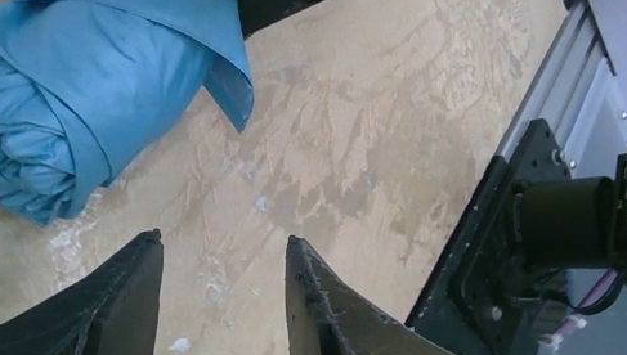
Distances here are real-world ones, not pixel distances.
Calculate the distance from the spot at pixel (328, 229) to the spot at pixel (572, 165). 31.0 cm
Calculate the distance from the spot at pixel (256, 194) to the spot at pixel (469, 290). 17.3 cm
Calculate the distance from the spot at pixel (327, 350) to the spot at pixel (386, 89). 28.5 cm
the depth at the spot at pixel (331, 246)? 30.0 cm
Would the spot at pixel (328, 229) be more than 46 cm from the camera in this shot? No
Determine whether the spot at pixel (327, 350) is located at a distance greater than 4 cm from the camera. Yes
Which one is closer to the lens, the spot at pixel (572, 165) or the spot at pixel (469, 290), in this image? The spot at pixel (469, 290)
What's the z-distance of the spot at pixel (386, 89) from the camera? 34.9 cm
